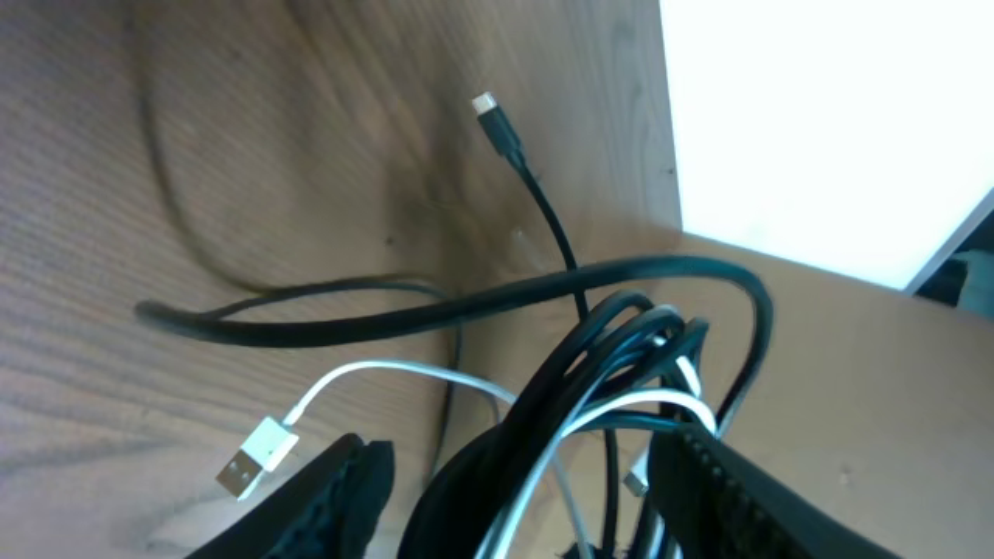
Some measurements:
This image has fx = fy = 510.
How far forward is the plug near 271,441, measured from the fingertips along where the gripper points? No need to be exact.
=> 15 centimetres
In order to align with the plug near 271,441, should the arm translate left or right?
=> left
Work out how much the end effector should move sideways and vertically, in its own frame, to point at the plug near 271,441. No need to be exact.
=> 14 centimetres left / 14 centimetres down
